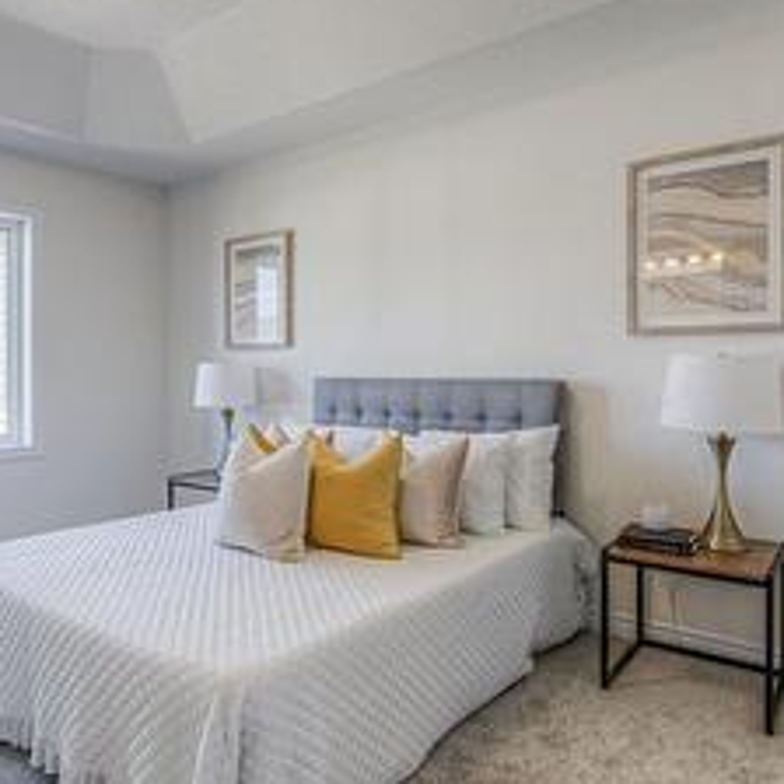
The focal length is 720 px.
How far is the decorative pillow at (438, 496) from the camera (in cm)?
266.6
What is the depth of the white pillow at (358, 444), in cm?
314.6
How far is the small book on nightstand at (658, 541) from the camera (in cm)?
261.1
